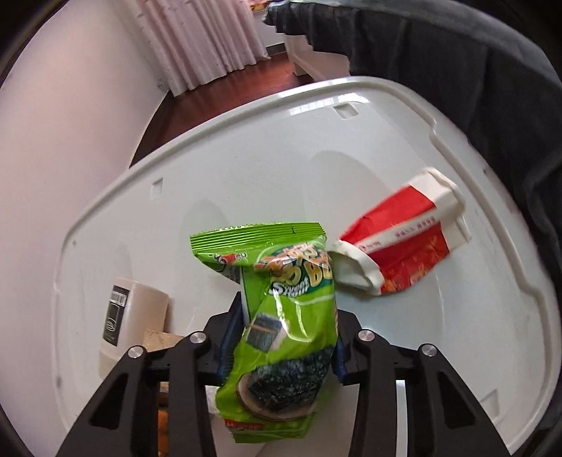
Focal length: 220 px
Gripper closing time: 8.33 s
Question: Less than 8.4 cm from the camera: is that where the spot at [247, 382] is? (Y/N)
Answer: Y.

Question: Camera distance of the green packet at pixel [284, 316] in centimeters?
Answer: 7.6

Question: Roughly how far is the green packet at pixel [284, 316] from the spot at [315, 167] in the actual scene in centimeters?
Answer: 12.8

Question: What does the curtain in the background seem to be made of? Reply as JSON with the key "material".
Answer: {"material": "fabric"}

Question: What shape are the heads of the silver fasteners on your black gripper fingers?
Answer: The fastener heads are round.

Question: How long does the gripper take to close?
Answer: The gripper takes 8.33 s to close.

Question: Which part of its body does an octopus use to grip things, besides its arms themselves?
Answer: The suckers on its arms

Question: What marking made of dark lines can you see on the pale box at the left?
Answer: The pale box has a barcode on it.

Question: Please tell me the depth of the spot at [379, 124] as seen from the camera. Report lengths in centimeters.
Answer: 17.0

